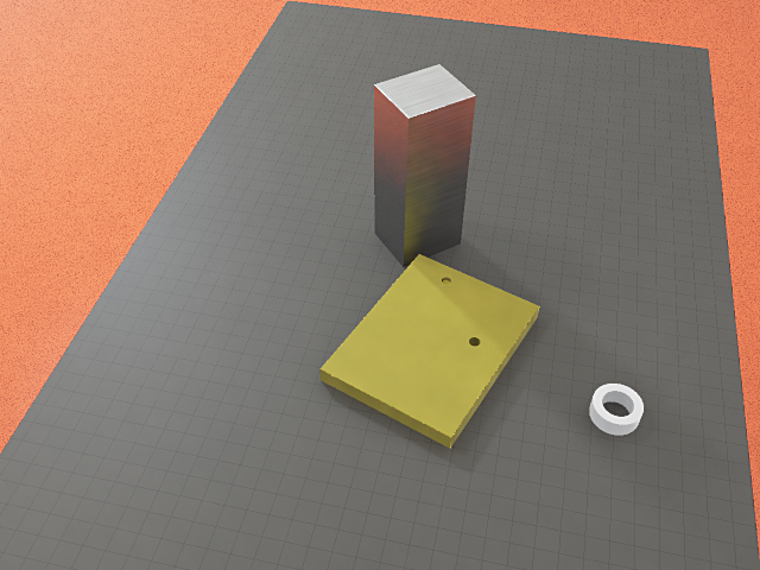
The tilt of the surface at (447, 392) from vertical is 90 degrees.
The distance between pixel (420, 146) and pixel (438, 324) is 7.6 inches.
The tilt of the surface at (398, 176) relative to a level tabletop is 90 degrees.
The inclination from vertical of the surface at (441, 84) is 90 degrees.
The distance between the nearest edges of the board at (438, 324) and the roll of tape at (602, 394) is 3.8 inches.
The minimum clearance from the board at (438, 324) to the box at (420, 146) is 0.2 inches.
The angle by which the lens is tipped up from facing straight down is 44 degrees.
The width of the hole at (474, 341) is 0.5 inches.
